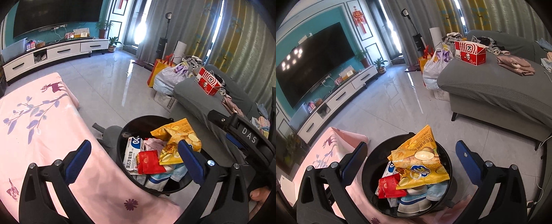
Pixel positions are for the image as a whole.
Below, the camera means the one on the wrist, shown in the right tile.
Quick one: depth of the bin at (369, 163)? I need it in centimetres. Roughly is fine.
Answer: Approximately 26 centimetres.
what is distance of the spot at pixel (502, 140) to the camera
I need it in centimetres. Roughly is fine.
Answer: Approximately 52 centimetres.
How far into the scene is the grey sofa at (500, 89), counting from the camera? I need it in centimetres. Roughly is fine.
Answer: Approximately 35 centimetres.
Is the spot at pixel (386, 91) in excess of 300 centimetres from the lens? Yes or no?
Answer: No.
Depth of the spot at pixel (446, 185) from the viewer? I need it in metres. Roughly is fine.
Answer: Approximately 0.18 metres.
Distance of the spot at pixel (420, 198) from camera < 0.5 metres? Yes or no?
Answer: Yes.
